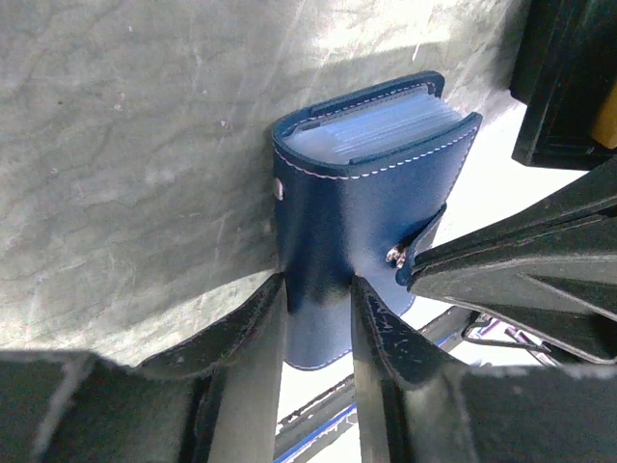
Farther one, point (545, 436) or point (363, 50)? point (363, 50)
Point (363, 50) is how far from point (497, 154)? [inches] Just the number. 5.8
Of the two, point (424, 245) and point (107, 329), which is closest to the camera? point (107, 329)
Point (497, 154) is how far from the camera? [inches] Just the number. 9.2
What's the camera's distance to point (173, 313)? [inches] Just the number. 5.5
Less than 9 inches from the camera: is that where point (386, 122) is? Yes.
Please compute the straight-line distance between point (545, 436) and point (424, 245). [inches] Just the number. 5.2
